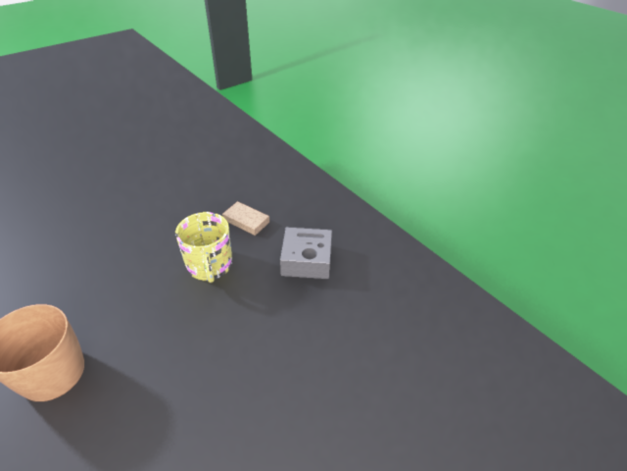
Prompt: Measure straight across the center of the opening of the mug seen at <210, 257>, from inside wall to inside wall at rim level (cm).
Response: 8

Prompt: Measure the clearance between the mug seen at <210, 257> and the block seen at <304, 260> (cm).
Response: 8

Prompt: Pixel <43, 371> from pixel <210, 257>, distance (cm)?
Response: 26

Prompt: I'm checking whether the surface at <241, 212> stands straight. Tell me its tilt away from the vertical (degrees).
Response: 90

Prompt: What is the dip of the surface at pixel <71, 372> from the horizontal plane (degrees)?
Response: 83

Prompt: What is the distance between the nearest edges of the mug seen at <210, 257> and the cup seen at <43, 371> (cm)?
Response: 18

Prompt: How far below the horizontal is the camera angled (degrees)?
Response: 44

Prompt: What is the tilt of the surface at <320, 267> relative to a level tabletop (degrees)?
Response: 88

